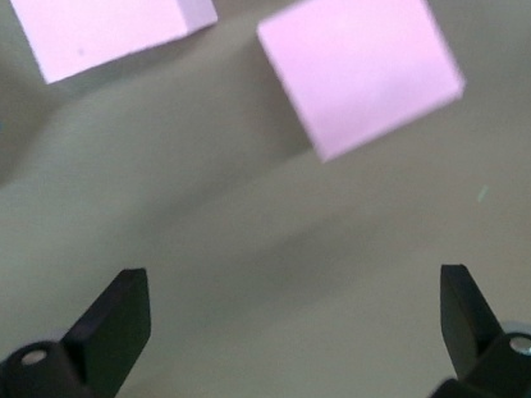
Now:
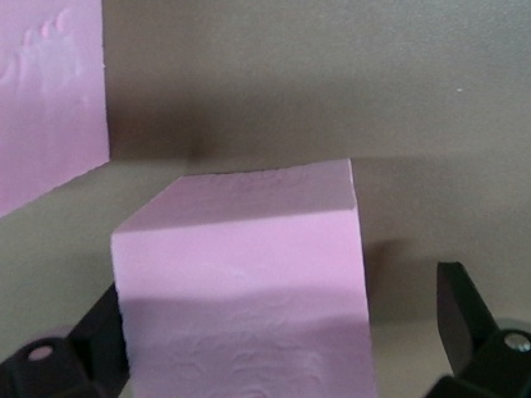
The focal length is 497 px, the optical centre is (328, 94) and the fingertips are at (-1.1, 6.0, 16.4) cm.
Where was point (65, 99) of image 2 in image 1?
out of view
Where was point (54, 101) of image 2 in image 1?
out of view
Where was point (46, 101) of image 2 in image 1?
out of view
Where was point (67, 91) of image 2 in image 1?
out of view
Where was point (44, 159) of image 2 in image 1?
[192, 4]
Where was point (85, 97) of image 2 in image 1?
out of view
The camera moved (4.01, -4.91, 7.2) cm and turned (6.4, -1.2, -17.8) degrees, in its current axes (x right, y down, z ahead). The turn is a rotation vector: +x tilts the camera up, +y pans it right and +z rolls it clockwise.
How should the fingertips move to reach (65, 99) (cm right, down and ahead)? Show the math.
In image 1: out of view, so can't triangulate
Depth by eye ≈ 15.5 cm
Right of the camera = (x - centre x) × depth / focal length = (65 - 328) × 15.5 / 497 = -8.2 cm
Down from the camera = (y - centre y) × depth / focal length = (99 - 94) × 15.5 / 497 = 0.2 cm
From the fingertips = (right, down, depth) - fingertips = (-8.2, 0.2, 15.5) - (-1.1, 6.0, 16.4) = (-7.1, -5.8, -0.9) cm
Would closing now pinch that exact spot? no
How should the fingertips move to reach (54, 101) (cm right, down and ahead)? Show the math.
In image 1: out of view, so can't triangulate
Depth by eye ≈ 15.0 cm
Right of the camera = (x - centre x) × depth / focal length = (54 - 328) × 15.0 / 497 = -8.3 cm
Down from the camera = (y - centre y) × depth / focal length = (101 - 94) × 15.0 / 497 = 0.2 cm
From the fingertips = (right, down, depth) - fingertips = (-8.3, 0.2, 15.0) - (-1.1, 6.0, 16.4) = (-7.2, -5.8, -1.4) cm
Would closing now pinch that exact spot? no
